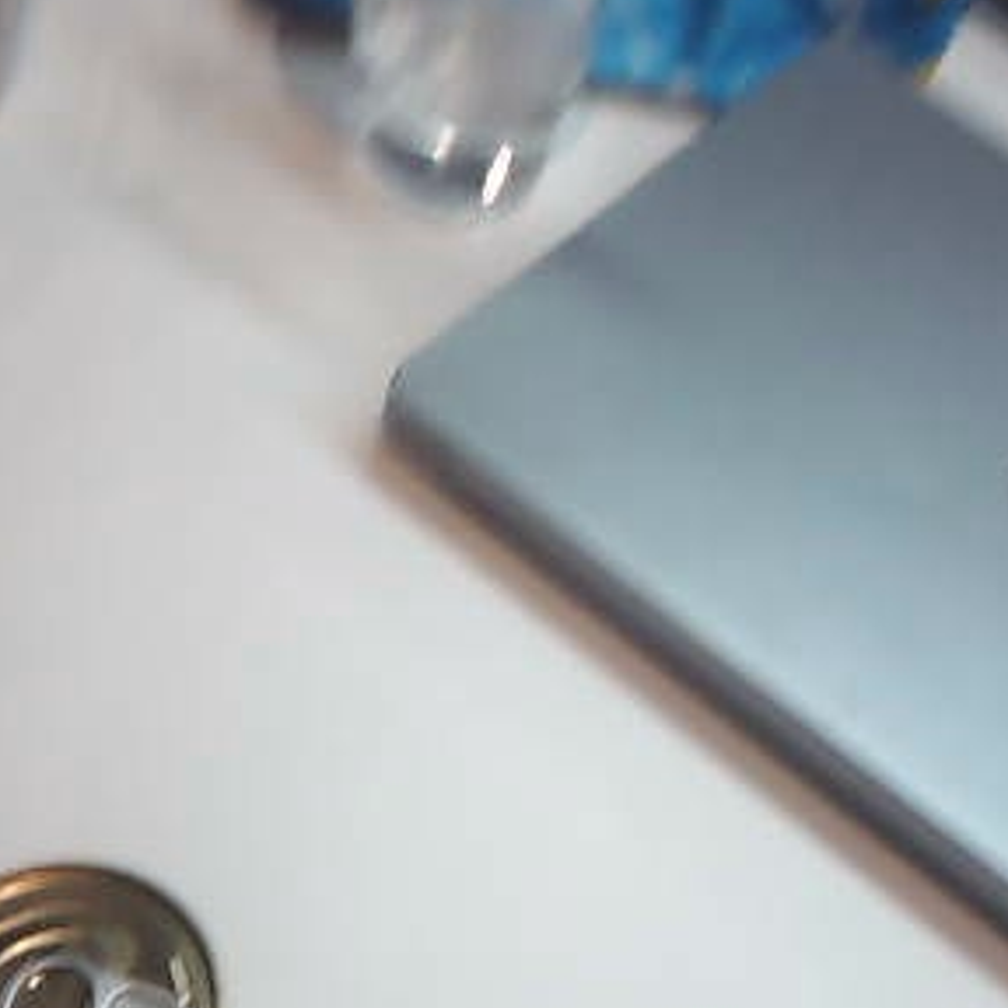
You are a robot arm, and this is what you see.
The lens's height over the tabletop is 34 centimetres.
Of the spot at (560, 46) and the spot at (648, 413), the spot at (560, 46) is higher.
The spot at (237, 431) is 0 centimetres above the tabletop.
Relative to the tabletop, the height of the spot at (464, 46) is 6 centimetres.
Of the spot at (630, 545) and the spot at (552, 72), the spot at (552, 72) is higher.
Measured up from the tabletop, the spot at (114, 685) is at 0 centimetres.
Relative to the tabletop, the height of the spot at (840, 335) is 2 centimetres.
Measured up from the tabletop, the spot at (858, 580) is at 2 centimetres.
